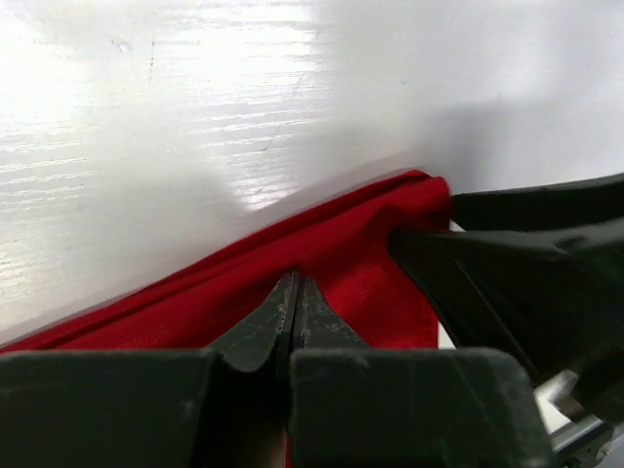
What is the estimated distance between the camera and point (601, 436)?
0.47m

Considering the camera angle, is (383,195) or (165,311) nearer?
(165,311)

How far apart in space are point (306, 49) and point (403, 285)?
5.03 inches

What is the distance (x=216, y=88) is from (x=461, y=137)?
0.12 meters

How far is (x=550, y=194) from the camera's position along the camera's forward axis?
16.6 cm

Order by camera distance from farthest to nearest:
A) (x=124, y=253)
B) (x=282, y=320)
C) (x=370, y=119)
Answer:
(x=370, y=119) → (x=124, y=253) → (x=282, y=320)

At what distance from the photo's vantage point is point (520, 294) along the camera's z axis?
12.9 centimetres

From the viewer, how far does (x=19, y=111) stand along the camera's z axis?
113mm

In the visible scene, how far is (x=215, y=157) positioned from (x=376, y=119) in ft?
0.24

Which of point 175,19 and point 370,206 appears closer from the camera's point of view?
point 175,19

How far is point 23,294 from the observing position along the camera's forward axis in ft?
0.44

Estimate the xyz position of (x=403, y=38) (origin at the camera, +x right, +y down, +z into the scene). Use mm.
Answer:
(37, -84, 158)

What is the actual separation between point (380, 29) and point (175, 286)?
5.20 inches

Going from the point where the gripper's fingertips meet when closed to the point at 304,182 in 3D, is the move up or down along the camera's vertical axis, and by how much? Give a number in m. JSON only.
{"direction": "up", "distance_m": 0.040}

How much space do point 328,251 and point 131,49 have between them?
0.11 meters

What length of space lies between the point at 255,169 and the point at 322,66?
47mm

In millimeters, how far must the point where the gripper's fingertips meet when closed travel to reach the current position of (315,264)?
26

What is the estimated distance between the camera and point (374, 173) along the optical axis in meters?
0.18

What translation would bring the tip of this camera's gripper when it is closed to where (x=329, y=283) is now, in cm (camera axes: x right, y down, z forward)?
(1.3, 0.5, 3.4)

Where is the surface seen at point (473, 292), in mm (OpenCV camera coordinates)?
(60, 20, 144)

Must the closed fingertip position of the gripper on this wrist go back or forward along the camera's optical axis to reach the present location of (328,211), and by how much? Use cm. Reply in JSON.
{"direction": "forward", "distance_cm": 2.4}

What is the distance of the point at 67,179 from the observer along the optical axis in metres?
0.12

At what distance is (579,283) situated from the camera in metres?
0.11

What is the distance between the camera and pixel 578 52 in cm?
20.5

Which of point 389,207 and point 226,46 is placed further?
point 389,207

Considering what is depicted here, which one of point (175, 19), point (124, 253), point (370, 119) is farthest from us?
point (370, 119)

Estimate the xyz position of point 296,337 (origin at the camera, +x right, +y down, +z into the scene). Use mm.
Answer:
(-4, 22, 85)
